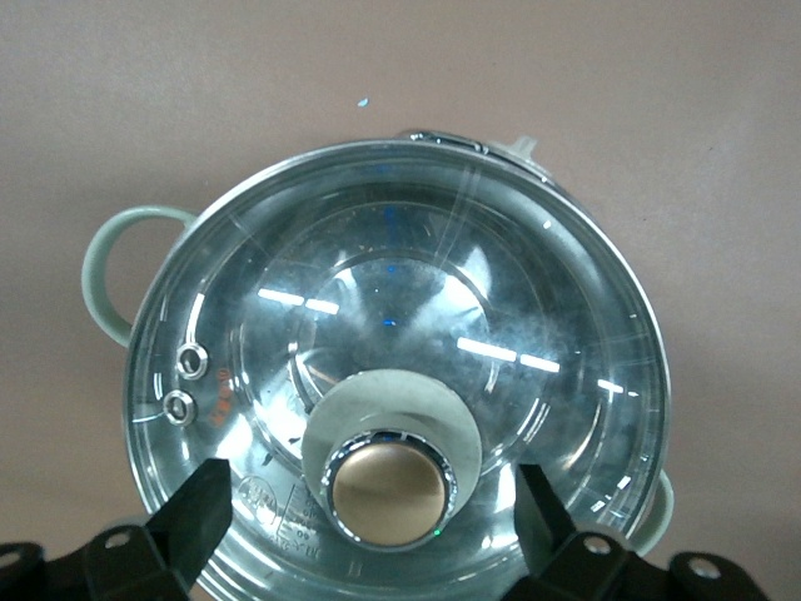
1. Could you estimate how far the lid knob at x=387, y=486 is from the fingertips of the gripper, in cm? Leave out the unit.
1.3
